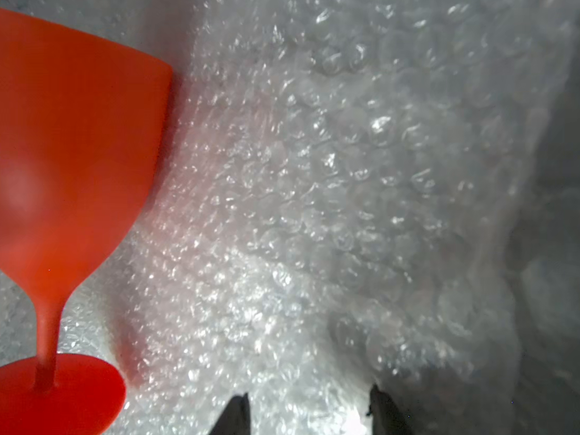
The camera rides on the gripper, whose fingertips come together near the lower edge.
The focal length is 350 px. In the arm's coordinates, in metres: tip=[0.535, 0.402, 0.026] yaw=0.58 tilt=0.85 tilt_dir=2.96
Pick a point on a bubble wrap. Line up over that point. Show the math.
Bubble wrap: pixel (362, 39)
Spot straight below the gripper: (338, 406)
Gap right in the image ≈ 0.013 m
Gap up in the image ≈ 0.097 m
Image right, in the arm's axes = (cos(yaw), sin(yaw)) = (cos(0.58), sin(0.58)) = (0.836, 0.548)
Image up, in the arm's axes = (-sin(yaw), cos(yaw)) = (-0.548, 0.836)
Move = gap right × image right + gap up × image up = 0.013 × (0.836, 0.548) + 0.097 × (-0.548, 0.836) = (-0.042, 0.088) m
New position = tip + move = (0.535, 0.402) + (-0.042, 0.088) = (0.493, 0.490) m
Distance to move = √((-0.042)² + 0.088²) = 0.098 m
Lined up before the move (within 0.02 m)? 0.098 ≥ 0.02, so no
